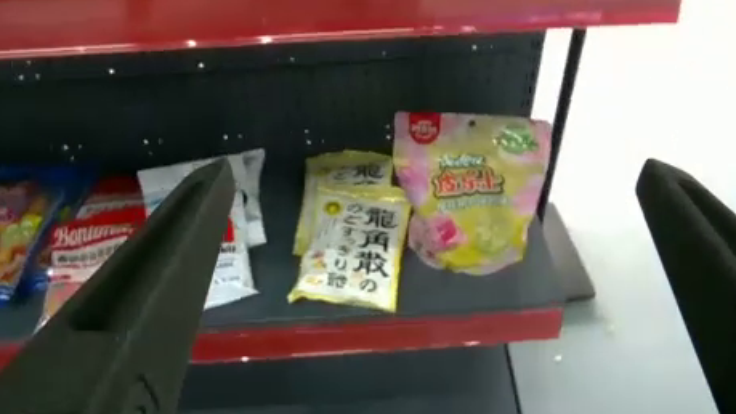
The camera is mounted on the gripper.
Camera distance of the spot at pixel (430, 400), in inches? about 38.6in
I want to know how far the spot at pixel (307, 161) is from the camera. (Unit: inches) about 31.8in
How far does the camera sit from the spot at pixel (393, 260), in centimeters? about 66.5cm
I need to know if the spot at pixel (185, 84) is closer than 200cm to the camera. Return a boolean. true
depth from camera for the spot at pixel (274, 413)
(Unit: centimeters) about 98.2cm
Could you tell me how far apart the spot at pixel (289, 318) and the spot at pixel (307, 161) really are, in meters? about 0.265m
